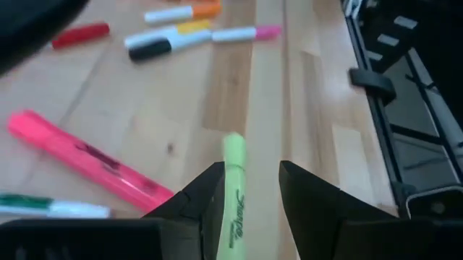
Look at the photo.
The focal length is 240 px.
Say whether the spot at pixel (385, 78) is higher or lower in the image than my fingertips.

higher

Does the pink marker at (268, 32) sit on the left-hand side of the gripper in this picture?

no

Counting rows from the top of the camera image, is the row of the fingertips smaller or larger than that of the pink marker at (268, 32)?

larger

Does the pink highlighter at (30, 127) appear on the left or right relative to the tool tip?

left

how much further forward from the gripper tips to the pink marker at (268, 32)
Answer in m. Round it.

~0.20 meters

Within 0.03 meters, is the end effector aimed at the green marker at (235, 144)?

yes

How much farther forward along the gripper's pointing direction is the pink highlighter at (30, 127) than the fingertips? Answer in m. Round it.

~0.04 meters

